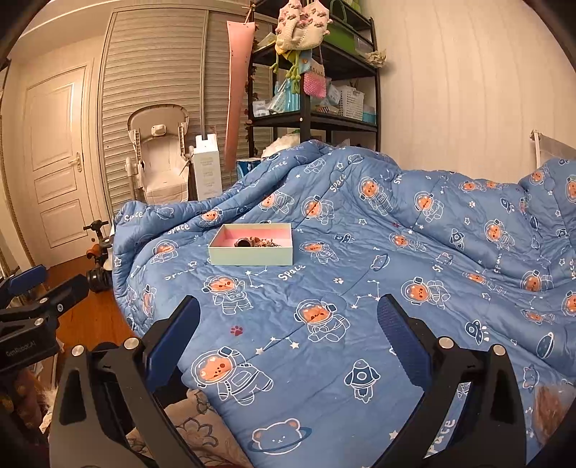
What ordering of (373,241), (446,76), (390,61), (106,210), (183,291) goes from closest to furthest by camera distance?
(183,291), (373,241), (446,76), (390,61), (106,210)

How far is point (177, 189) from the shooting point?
1413mm

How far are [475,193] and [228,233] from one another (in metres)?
0.81

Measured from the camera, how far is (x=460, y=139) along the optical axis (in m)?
0.98

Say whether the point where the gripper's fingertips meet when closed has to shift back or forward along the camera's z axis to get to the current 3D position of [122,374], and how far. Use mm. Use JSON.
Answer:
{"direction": "back", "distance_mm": 83}

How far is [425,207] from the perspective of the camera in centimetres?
58.2

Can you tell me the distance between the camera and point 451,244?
515 mm

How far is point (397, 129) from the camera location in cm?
131.4

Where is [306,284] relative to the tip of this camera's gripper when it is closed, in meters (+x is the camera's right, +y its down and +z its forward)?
(0.038, 0.073, 0.322)

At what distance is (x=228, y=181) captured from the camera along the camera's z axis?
135.8cm

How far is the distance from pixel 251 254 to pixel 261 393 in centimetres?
32.2

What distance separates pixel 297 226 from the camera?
0.70m

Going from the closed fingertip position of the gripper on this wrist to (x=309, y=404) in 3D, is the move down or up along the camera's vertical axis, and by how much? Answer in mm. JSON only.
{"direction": "down", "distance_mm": 172}

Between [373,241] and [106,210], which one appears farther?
[106,210]

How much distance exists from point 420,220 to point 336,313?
42.4 cm

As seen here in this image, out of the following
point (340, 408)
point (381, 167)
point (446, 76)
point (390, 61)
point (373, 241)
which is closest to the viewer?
point (340, 408)

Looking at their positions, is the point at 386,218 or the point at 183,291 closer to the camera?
the point at 183,291

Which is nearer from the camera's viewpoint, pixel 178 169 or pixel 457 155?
pixel 457 155

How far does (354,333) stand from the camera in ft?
1.06

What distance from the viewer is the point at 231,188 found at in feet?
2.71

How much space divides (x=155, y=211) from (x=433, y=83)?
167.7 centimetres

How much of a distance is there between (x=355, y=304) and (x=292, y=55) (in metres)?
1.04

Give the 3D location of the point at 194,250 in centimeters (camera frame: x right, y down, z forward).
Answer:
(-25.3, 4.9, 56.7)

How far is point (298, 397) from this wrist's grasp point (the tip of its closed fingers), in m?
0.19

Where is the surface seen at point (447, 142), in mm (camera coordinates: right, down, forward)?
(1024, -577, 1060)

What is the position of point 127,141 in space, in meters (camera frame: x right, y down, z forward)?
(-1.208, -0.687, 1.242)

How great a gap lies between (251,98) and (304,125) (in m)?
0.50
